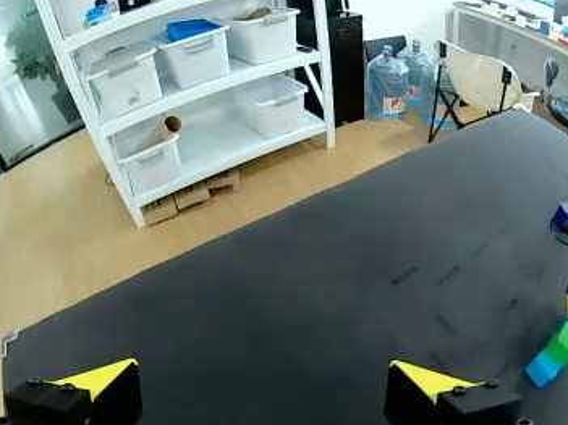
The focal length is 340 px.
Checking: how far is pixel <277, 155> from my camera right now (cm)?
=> Around 186.0 cm.
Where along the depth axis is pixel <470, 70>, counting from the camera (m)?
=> Approximately 1.347 m.
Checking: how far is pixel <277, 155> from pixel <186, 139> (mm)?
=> I'd say 501 mm.
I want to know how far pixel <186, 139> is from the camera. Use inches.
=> It's roughly 69.3 in from the lens.
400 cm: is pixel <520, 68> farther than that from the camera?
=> no
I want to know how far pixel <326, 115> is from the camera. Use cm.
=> Estimated at 176.9 cm.
